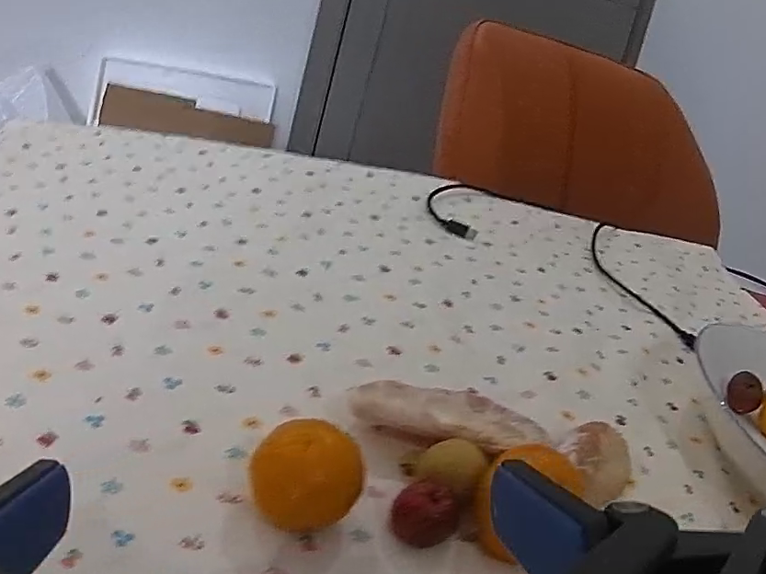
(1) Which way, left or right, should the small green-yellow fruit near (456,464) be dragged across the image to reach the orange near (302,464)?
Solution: Left
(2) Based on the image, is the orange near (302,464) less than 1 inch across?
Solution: No
